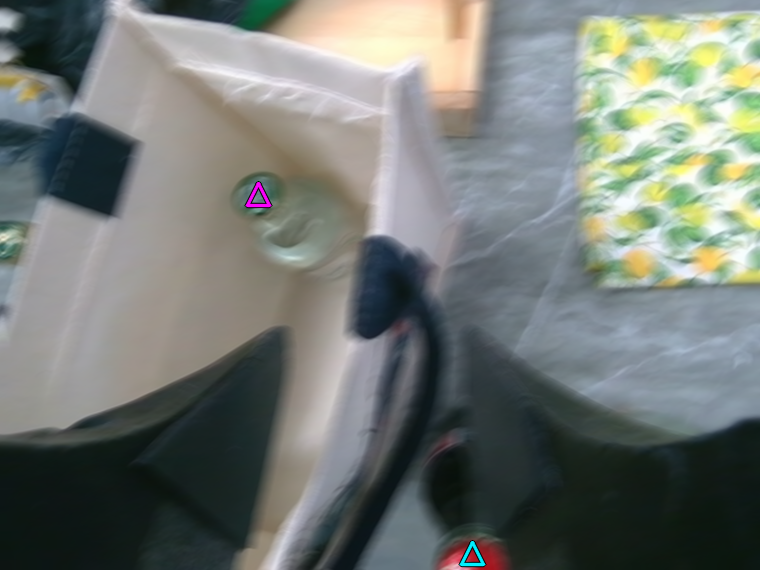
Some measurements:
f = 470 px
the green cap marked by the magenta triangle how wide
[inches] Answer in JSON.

{"answer_in": 1.0}

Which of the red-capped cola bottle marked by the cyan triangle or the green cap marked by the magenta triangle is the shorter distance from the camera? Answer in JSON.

{"answer": "red-capped cola bottle"}

